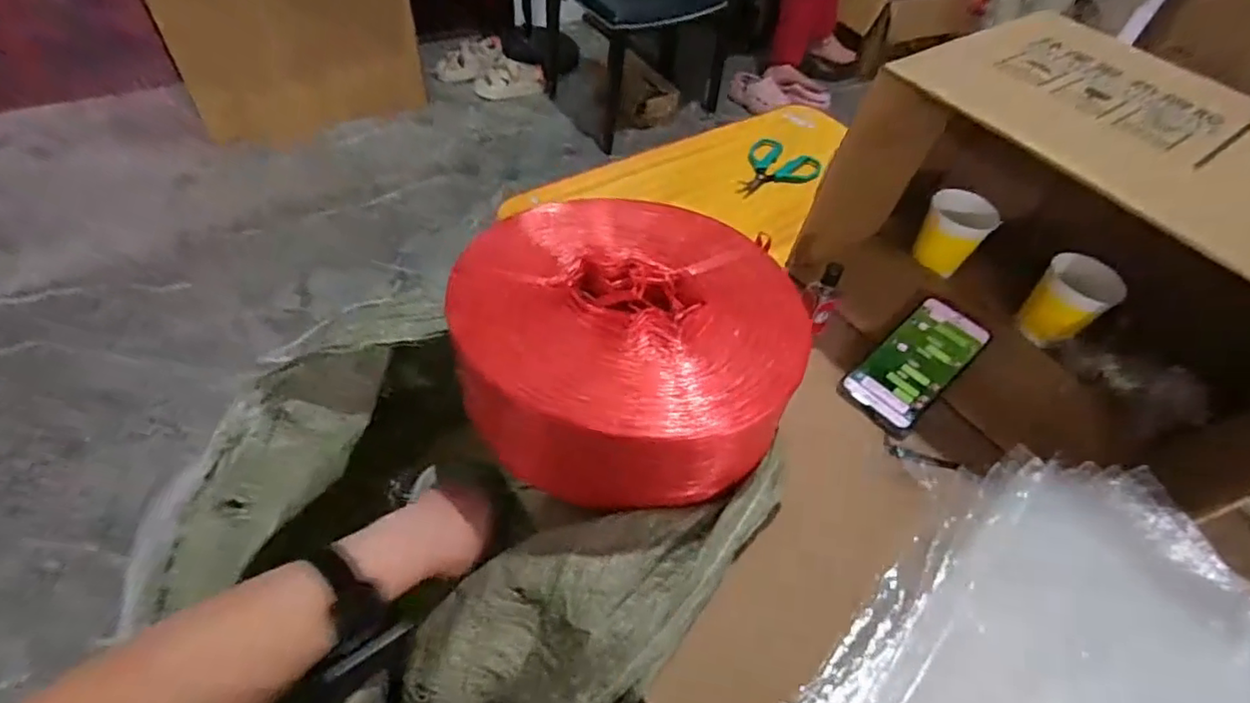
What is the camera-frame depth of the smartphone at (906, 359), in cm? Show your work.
Edges: (959, 311), (866, 415)
Real size parallel to the image plane ≈ 14.1 cm
Size in pixels = sqrt((959 - 866)^2 + (415 - 311)^2) = 140 px
Focal length ≈ 600 px
Distance from the camera = focal length * real size / size in pixels = 600 * 14.1 / 140 = 60.4 cm
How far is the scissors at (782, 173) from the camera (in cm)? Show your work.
Edges: (744, 182), (822, 166)
Real size parallel to the image plane ≈ 11.5 cm
Size in pixels = sqrt((822 - 744)^2 + (182 - 166)^2) = 80 px
Distance from the camera = focal length * real size / size in pixels = 600 * 11.5 / 80 = 86.2 cm
